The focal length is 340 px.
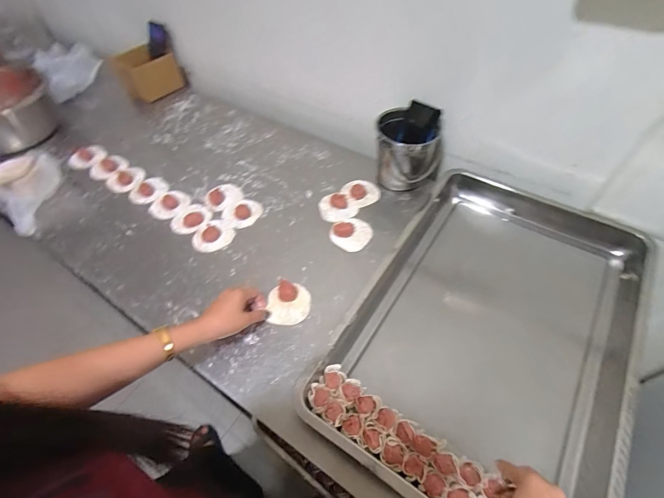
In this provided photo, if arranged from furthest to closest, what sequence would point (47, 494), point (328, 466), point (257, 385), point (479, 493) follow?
point (257, 385), point (328, 466), point (479, 493), point (47, 494)

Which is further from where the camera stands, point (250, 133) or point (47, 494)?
point (250, 133)

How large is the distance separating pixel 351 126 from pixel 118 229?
2.040 ft

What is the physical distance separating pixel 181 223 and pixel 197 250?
92 millimetres

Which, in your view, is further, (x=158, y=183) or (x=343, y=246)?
(x=158, y=183)

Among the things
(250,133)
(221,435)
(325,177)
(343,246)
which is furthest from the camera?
(221,435)

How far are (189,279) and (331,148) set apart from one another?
474 millimetres

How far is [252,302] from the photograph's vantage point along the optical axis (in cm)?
59.3

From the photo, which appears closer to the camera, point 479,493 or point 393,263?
point 479,493

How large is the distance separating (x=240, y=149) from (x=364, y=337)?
1.950 ft

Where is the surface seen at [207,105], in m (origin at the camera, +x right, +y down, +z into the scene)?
(-0.365, -0.422, 1.013)

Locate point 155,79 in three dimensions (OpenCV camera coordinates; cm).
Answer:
(-51.6, -49.4, 100.5)

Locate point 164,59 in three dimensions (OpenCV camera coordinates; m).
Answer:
(-0.478, -0.542, 0.983)

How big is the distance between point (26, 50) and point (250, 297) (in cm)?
155.4

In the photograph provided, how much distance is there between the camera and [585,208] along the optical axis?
26.21 inches

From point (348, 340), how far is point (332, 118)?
648 millimetres

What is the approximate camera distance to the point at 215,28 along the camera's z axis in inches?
46.96

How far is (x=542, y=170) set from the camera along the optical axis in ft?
2.263

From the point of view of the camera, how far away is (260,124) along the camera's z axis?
959 mm

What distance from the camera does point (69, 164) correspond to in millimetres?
870

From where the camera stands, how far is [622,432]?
441mm

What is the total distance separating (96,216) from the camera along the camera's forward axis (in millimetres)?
765

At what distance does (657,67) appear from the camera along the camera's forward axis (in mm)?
502
